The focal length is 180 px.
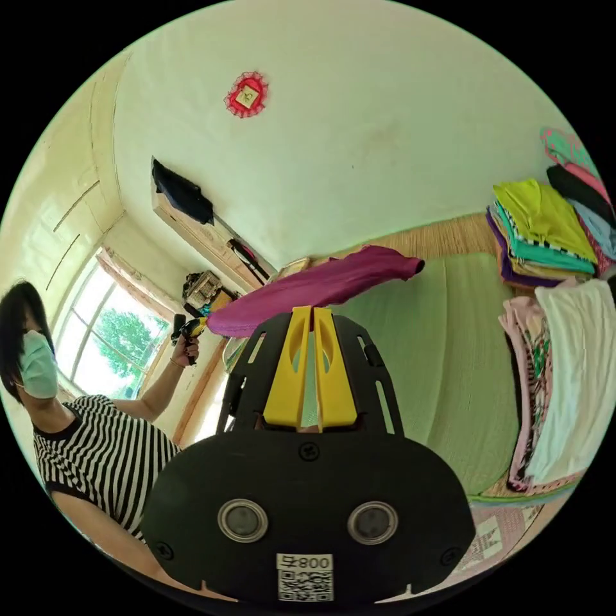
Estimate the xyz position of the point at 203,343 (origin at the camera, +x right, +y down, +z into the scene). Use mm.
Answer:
(-1680, 503, 2615)

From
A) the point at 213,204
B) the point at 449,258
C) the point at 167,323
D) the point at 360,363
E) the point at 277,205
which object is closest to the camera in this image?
the point at 360,363

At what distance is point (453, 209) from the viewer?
1.679 ft

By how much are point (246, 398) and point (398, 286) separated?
62.3cm

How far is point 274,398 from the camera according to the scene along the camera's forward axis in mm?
65

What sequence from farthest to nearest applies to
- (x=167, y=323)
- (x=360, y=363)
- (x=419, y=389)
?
(x=167, y=323) > (x=419, y=389) > (x=360, y=363)

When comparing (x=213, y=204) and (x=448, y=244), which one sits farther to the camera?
(x=213, y=204)

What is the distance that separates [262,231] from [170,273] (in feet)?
7.006

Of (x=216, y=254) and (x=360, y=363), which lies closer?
(x=360, y=363)

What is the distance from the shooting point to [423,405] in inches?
12.43

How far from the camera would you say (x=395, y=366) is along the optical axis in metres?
0.424

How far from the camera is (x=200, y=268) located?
216.8 centimetres

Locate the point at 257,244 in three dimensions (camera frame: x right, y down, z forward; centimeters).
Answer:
(-37.6, -51.9, 128.0)

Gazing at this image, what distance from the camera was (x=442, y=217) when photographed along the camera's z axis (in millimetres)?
571

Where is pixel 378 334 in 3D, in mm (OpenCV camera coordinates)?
(218, 67, 519)

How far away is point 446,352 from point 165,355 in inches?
124.41

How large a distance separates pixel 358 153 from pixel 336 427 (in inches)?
32.19

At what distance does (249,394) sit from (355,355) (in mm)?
51

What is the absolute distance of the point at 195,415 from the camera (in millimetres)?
2269

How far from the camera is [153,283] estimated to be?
2103mm

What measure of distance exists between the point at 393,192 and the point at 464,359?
667 millimetres

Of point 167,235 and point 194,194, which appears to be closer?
point 194,194

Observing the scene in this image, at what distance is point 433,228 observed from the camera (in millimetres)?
598
